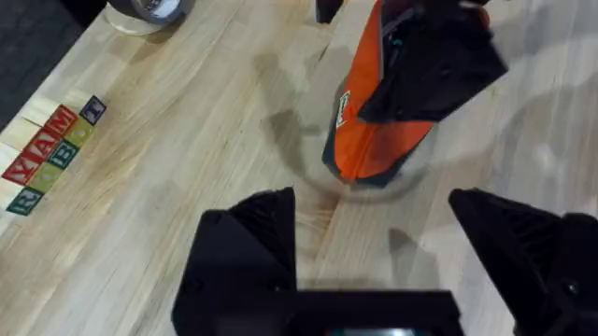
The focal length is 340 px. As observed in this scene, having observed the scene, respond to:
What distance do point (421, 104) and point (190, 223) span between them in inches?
10.24

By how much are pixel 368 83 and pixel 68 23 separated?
1.84 meters

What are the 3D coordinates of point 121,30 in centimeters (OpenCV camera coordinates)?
(-23.5, -19.0, 45.8)

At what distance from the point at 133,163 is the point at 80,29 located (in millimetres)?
1615

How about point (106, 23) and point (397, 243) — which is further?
point (106, 23)

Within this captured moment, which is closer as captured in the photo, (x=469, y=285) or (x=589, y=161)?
(x=469, y=285)

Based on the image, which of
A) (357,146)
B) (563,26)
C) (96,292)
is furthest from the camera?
(563,26)

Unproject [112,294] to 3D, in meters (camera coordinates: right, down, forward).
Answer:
(-0.183, 0.123, 0.339)

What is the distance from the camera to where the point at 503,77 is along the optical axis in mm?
413

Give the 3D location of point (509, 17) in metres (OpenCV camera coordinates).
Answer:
(0.280, -0.203, 0.446)

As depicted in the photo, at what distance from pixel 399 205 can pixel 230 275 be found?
0.28 metres

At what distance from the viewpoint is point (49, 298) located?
340 millimetres

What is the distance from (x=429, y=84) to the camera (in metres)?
0.21

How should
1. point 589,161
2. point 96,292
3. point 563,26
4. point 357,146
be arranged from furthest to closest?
1. point 563,26
2. point 589,161
3. point 96,292
4. point 357,146

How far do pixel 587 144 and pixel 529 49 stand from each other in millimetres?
135

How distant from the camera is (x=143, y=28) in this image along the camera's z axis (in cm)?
45.4

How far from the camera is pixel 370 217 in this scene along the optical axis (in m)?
0.36

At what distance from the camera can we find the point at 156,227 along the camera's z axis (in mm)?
362

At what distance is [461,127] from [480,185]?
0.232 feet

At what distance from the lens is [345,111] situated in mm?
345

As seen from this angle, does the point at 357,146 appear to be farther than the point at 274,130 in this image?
No

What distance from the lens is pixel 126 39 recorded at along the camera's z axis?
45.6cm

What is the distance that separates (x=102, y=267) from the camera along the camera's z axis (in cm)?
34.9
